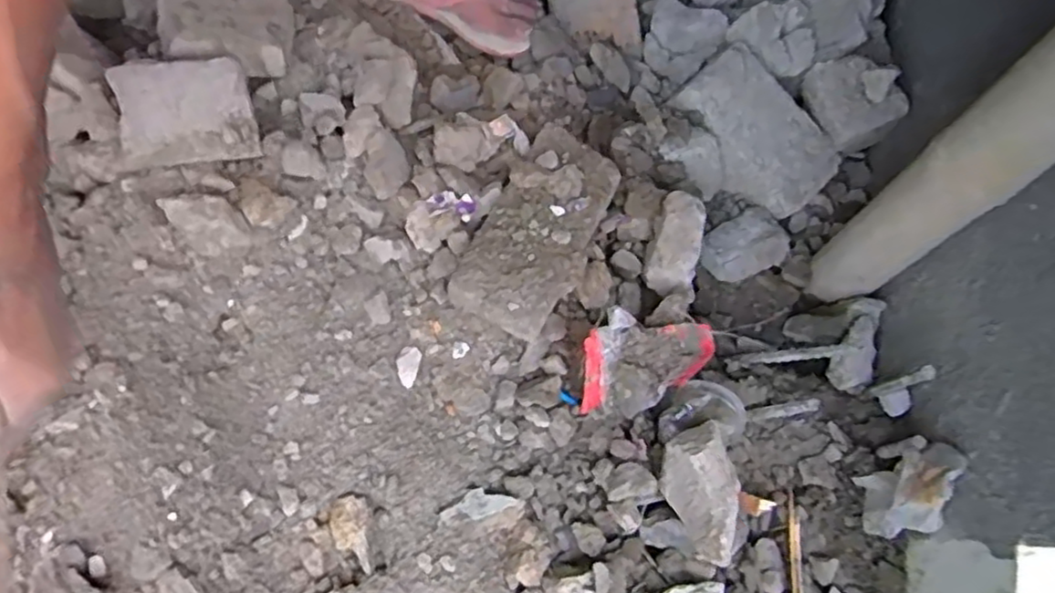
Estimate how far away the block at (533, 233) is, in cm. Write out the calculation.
Endpoints: (588, 146), (485, 322)
True span ≈ 21.0 cm
Span in pixels = √((588 − 485)² + (322 − 146)²) = 204 px
Focal length ≈ 710 px
Distance = focal length × true span / span in pixels = 710 × 21.0 / 204 = 73.1 cm
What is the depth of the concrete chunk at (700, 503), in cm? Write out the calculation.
Endpoints: (680, 433), (728, 566)
True span ≈ 12.6 cm
Span in pixels = √((728 − 680)² + (566 − 433)²) = 141 px
Distance = focal length × true span / span in pixels = 710 × 12.6 / 141 = 63.4 cm
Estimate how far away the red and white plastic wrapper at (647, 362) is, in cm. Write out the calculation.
Endpoints: (583, 351), (715, 351)
True span ≈ 12.9 cm
Span in pixels = 715 − 583 = 132 px
Distance = focal length × true span / span in pixels = 710 × 12.9 / 132 = 69.4 cm
